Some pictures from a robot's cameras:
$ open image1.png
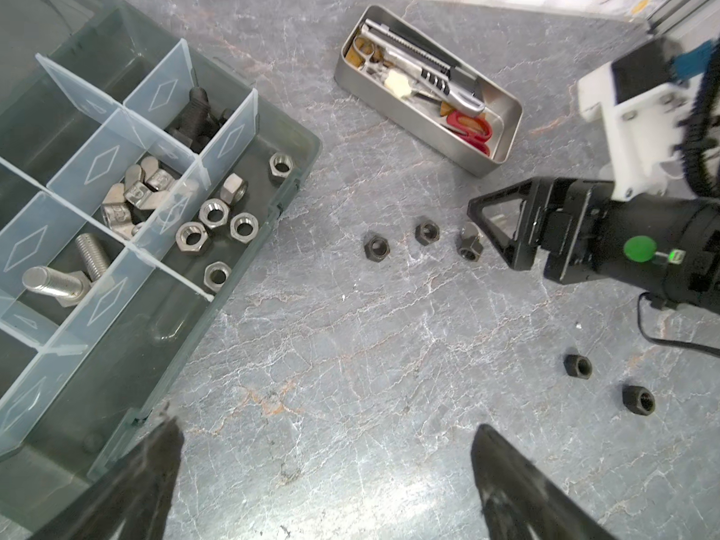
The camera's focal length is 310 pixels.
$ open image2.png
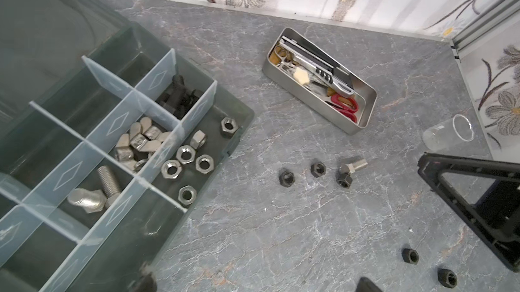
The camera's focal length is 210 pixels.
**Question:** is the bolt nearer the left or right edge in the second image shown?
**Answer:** right

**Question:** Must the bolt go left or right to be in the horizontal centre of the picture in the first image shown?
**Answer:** right

